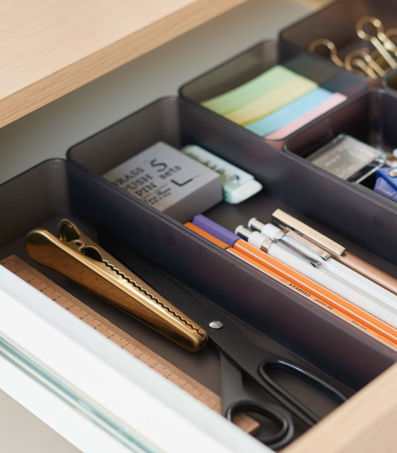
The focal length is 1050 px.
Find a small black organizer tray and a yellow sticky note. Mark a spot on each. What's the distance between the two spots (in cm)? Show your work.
Small black organizer tray: at (262, 65), depth ≈ 68.5 cm
Yellow sticky note: at (272, 100), depth ≈ 65.2 cm
Offset in the image plane ≈ 2.8 cm
Depth offset = 68.5 - 65.2 = 3.3 cm
Distance = √(offset in the image plane² + depth offset²) = √(2.8² + 3.3²) = 4.3 cm
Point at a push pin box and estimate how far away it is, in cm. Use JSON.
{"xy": [168, 181], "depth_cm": 59.4}
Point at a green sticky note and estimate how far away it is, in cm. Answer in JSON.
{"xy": [249, 90], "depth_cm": 66.3}
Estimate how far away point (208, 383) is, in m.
0.51
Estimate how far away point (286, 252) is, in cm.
54.8
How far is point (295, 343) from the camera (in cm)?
51.4
